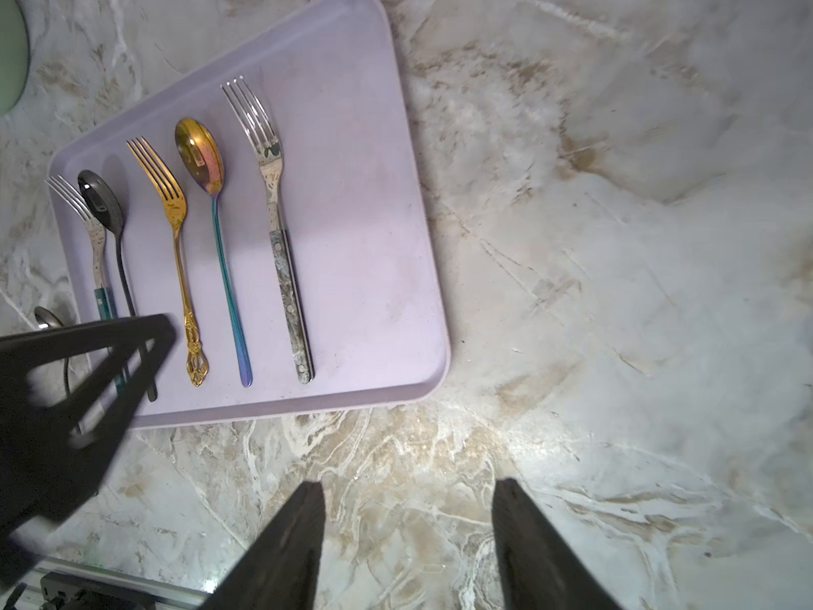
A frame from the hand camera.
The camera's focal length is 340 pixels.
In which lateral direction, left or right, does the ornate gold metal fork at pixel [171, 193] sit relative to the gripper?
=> left
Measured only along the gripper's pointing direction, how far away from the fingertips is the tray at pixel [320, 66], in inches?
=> approximately 9.1 inches
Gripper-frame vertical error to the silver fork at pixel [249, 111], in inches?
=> 3.7 inches up
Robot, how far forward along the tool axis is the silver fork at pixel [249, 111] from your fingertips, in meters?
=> approximately 0.245 meters
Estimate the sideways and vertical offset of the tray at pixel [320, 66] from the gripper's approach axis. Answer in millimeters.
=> 68 millimeters left, 120 millimeters up
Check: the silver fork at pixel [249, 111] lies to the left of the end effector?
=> yep
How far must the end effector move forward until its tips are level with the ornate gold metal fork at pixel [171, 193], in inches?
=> approximately 9.6 inches
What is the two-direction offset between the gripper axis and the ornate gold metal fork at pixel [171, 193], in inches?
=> 8.4 inches left, 1.3 inches up
